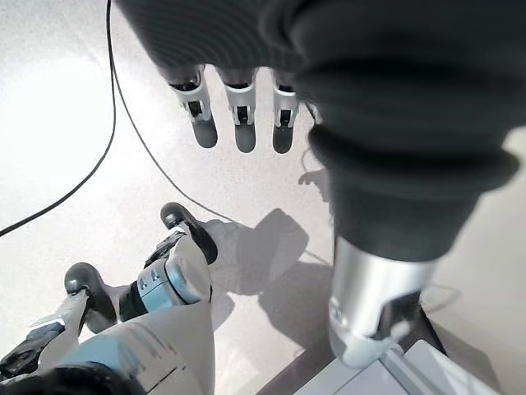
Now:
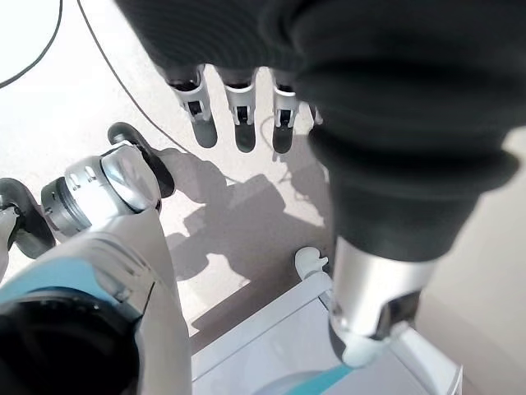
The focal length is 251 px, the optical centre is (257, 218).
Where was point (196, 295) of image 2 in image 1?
[247, 359]
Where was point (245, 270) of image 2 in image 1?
[294, 328]
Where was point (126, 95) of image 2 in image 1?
[174, 179]
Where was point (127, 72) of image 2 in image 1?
[174, 161]
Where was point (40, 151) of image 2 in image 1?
[106, 237]
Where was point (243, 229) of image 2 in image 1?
[287, 285]
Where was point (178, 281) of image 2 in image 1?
[227, 344]
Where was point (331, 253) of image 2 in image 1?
hidden
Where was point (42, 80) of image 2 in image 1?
[107, 179]
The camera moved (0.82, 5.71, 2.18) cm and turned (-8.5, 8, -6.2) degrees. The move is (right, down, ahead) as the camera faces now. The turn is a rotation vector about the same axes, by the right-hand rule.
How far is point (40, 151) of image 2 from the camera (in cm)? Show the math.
Same point in image 1: (106, 237)
Lens distortion: too large to triangulate
Estimated depth ≈ 57.6 cm
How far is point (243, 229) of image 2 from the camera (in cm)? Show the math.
Same point in image 1: (287, 285)
Lens distortion: small
Corrected for the turn = (287, 285) rotated by (8.5, -8, 6.2) degrees = (246, 247)
Disparity in y = 247 - 229 = 18 px
Pixels from centre = 247 - 218 = 29 px
Depth = (focal length × move down - pixels from centre × move ahead) / disparity = (251 × 5.71 - 29 × 2.18) / 18 = (1433.21 - 63.22) / 18 = 1369.99 / 18 = 76.1 cm
